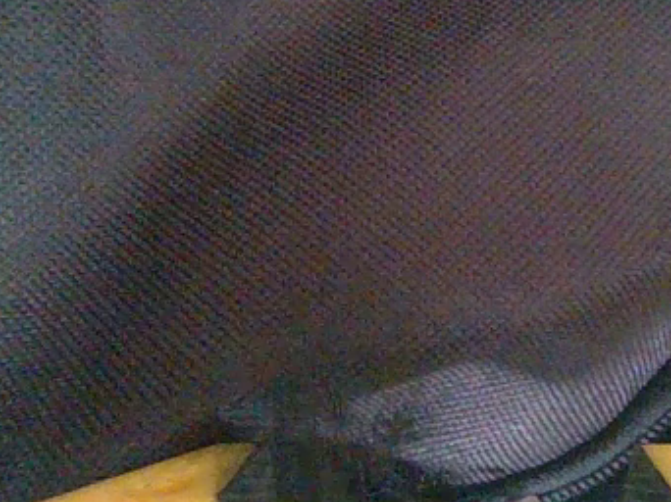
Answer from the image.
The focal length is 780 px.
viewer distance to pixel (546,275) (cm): 10.9
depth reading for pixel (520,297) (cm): 10.8
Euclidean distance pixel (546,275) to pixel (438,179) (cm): 2.2
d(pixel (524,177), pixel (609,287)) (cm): 2.2
